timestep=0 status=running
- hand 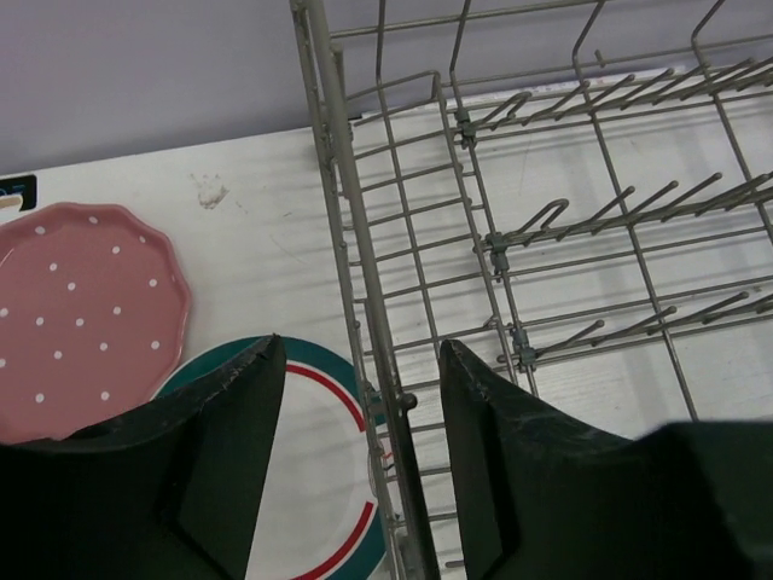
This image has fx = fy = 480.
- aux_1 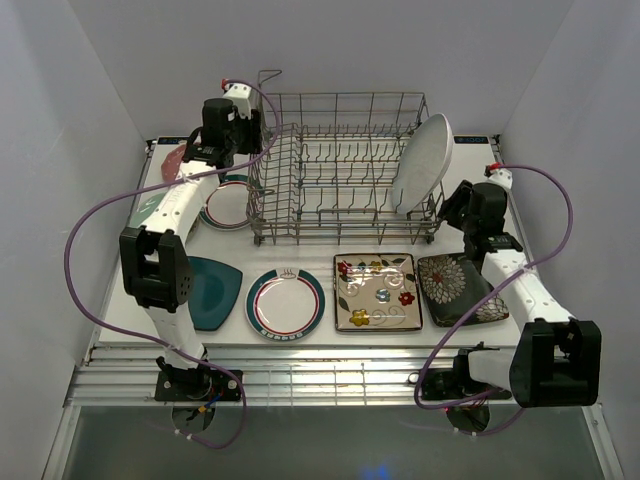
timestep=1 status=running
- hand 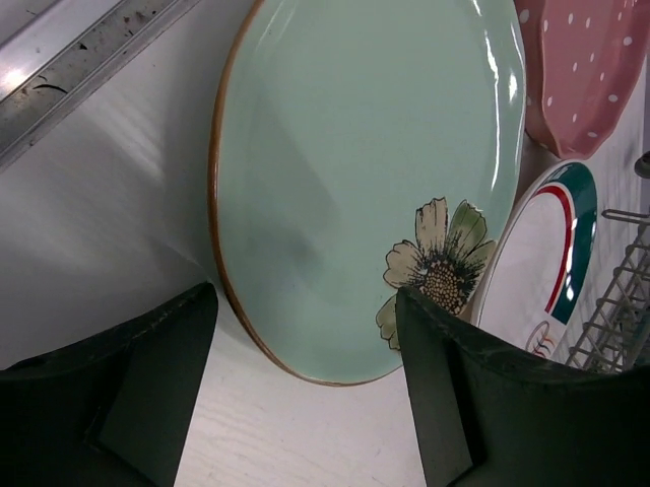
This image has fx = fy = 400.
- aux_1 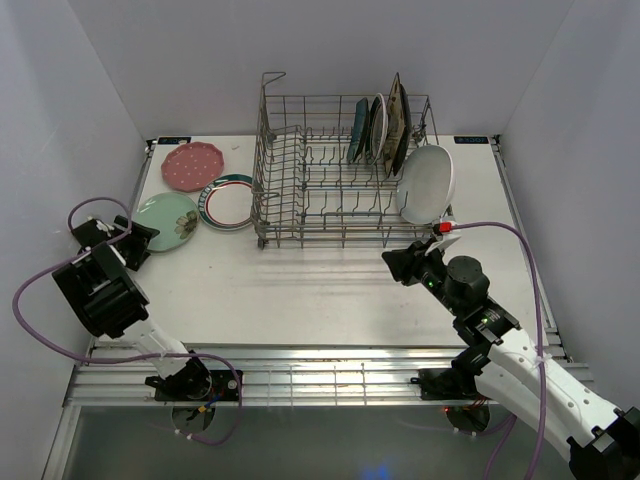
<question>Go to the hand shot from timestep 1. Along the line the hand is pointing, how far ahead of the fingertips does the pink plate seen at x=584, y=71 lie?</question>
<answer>208 mm</answer>
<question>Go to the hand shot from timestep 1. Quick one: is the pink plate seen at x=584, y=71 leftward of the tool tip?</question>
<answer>no</answer>
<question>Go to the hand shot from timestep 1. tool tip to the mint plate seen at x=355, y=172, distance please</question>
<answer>67 mm</answer>
